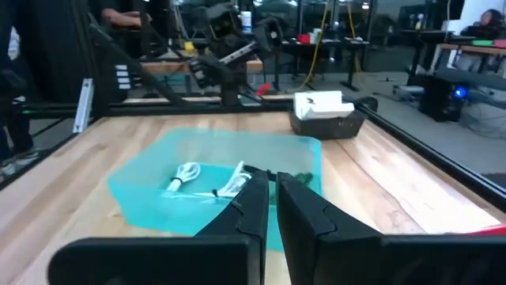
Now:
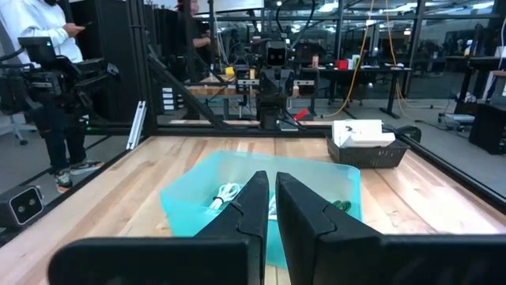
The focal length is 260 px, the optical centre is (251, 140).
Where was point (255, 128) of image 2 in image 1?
[216, 104]
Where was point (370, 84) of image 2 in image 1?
[331, 58]
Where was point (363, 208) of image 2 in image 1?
[324, 179]
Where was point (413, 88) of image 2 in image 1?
[370, 61]
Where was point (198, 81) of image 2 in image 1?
[155, 58]
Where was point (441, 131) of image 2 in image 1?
[395, 101]
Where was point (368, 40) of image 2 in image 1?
[329, 14]
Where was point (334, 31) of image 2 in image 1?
[295, 4]
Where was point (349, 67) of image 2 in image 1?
[311, 41]
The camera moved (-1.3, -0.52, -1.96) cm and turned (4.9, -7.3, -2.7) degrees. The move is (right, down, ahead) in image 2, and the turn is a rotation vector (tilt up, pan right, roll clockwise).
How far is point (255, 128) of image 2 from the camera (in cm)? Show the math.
In image 1: (216, 104)
Lens distortion: small
With the camera's turn undone = (216, 104) rotated by (-4.9, 7.3, 2.7) degrees = (251, 126)
Parallax in x = 251 - 255 = -4 px, too small to triangulate
Depth ~ 77.9 cm
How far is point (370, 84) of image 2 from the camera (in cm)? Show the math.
In image 1: (331, 58)
Lens distortion: small
With the camera's turn undone = (331, 58) rotated by (-4.9, 7.3, 2.7) degrees = (370, 83)
Parallax in y = 83 - 84 = -1 px, too small to triangulate
Depth ~ 419.0 cm
